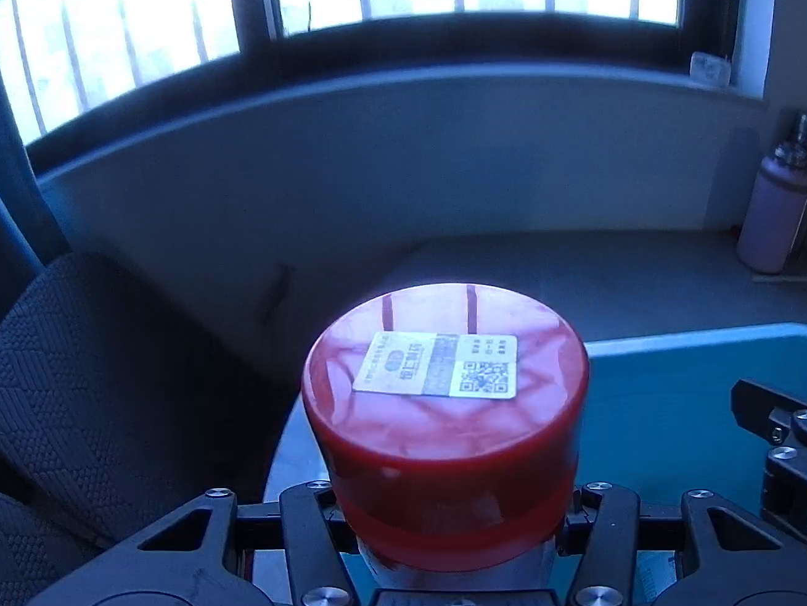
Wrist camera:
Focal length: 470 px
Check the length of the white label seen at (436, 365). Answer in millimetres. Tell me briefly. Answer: My estimate is 26 millimeters.
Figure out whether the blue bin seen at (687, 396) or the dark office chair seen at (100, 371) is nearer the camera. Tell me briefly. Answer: The blue bin is closer.
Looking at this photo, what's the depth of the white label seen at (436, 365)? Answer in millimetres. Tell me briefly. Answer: Estimated at 79 millimeters.
